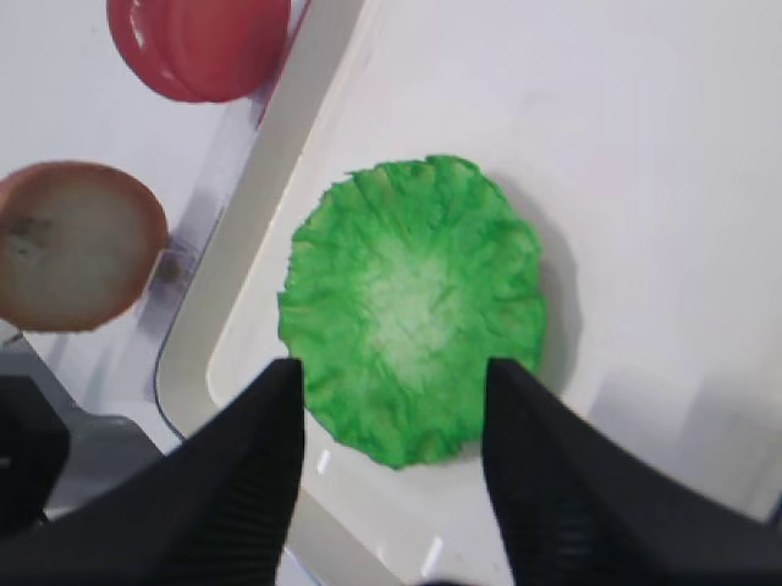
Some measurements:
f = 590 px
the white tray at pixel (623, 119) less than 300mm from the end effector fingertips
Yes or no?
Yes
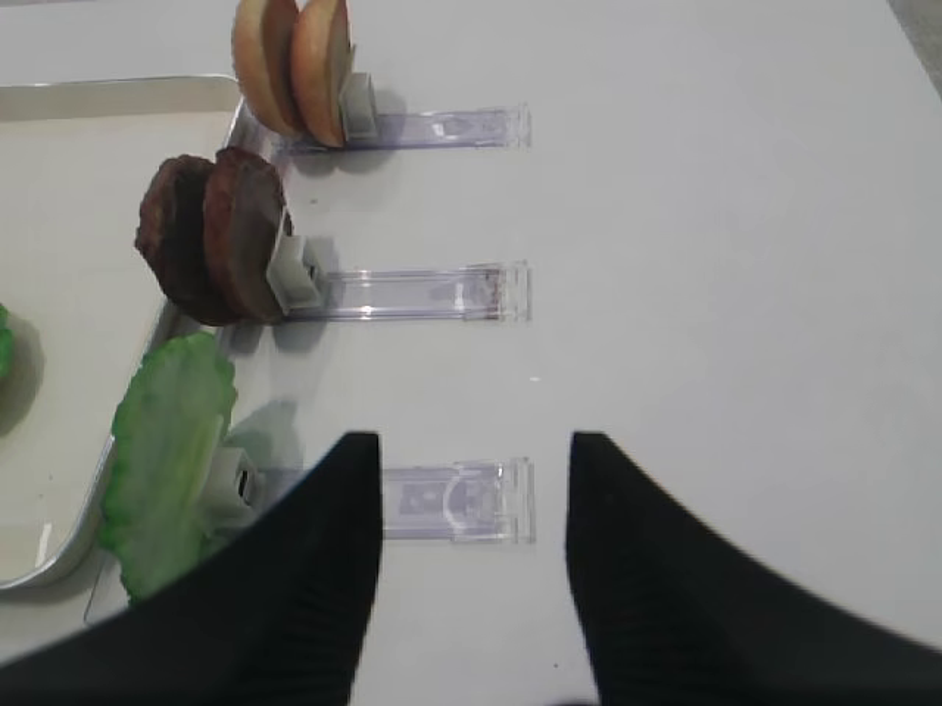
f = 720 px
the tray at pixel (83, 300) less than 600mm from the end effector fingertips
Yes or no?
Yes
